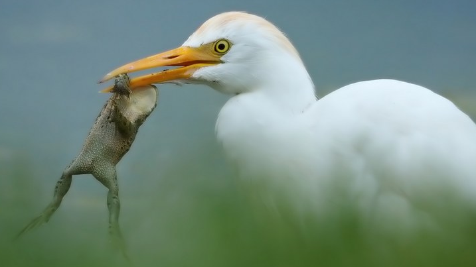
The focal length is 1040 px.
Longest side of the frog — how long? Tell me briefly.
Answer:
I'd guess 4.4 inches.
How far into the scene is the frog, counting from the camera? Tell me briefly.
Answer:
Approximately 23.5 inches.
